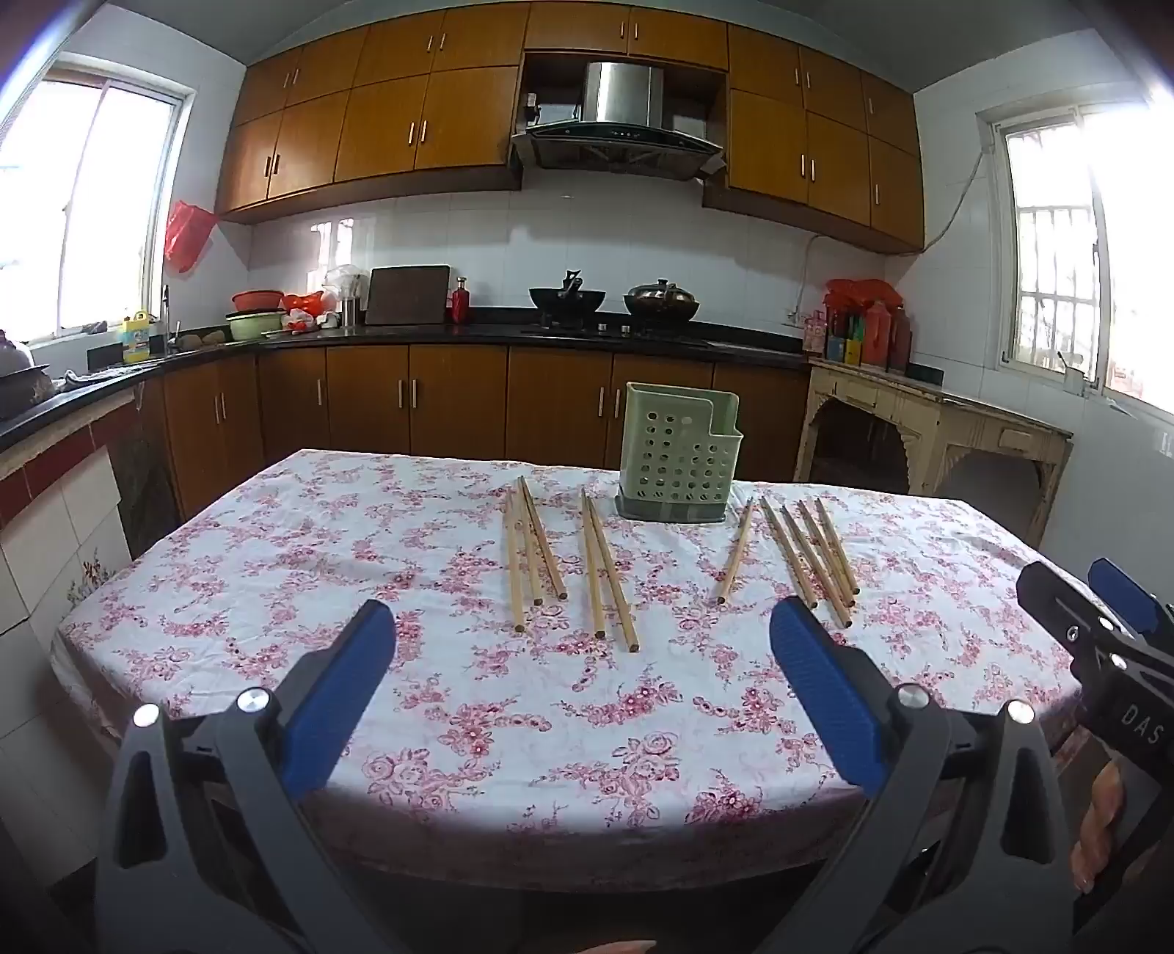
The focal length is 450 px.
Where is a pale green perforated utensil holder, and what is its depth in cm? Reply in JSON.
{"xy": [679, 452], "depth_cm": 47.3}
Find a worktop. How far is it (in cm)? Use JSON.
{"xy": [470, 727], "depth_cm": 21.9}
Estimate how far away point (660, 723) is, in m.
0.234
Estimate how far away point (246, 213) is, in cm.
152.5
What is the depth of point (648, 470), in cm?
48.4
